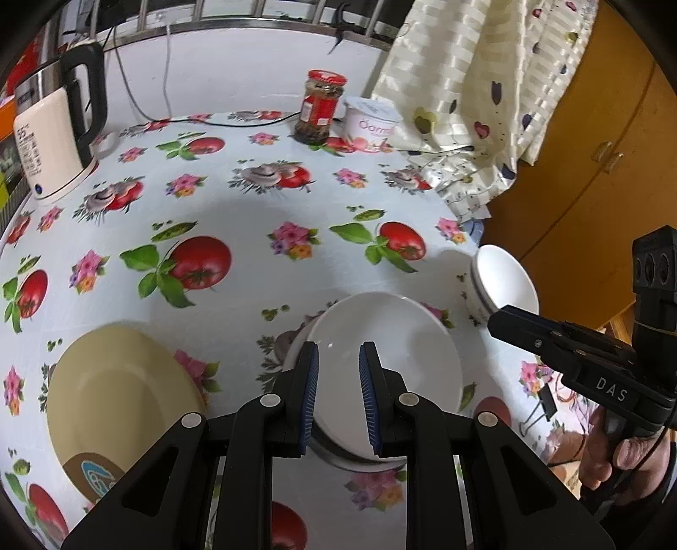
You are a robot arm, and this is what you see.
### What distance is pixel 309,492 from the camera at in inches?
6.0in from the camera.

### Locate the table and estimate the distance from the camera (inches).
237,212, 11.1in

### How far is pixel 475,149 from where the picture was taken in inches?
Close to 21.8in.

